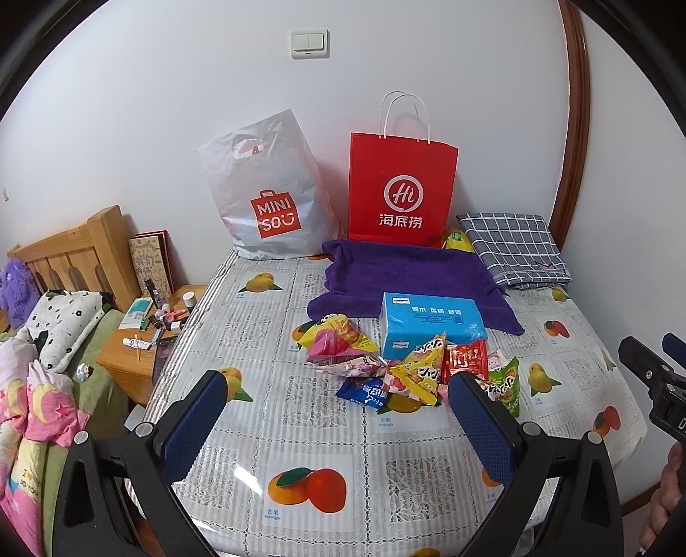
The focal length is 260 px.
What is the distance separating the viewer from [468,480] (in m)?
0.210

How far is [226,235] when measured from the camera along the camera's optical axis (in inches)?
28.24

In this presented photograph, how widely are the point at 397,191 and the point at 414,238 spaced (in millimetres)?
122

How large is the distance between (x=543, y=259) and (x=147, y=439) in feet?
2.739

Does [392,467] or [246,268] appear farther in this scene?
[246,268]

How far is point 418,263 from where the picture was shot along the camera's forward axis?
0.588 m

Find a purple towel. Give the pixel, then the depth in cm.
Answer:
[407, 274], 55.1 cm

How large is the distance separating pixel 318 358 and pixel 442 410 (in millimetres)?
176

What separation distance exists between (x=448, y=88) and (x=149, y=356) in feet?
3.350

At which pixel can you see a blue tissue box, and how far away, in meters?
(429, 323), 0.348 meters

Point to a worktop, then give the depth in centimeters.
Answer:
(326,433), 26.9 centimeters

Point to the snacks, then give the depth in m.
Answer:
(412,368), 0.287 m

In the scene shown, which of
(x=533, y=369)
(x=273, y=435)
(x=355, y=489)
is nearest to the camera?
(x=355, y=489)

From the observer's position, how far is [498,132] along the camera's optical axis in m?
0.550

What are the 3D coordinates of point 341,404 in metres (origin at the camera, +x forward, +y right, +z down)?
(0.302, -0.002, 0.157)

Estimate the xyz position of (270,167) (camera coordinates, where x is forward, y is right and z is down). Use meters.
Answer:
(0.446, -0.133, -0.209)

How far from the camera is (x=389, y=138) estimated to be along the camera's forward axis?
1.531 ft

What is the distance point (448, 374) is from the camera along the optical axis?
298 mm

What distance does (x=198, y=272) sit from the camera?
78.2 cm

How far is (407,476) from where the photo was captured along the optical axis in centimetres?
22.3

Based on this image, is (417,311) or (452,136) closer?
(417,311)

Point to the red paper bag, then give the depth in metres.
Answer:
(401,188), 0.524 metres
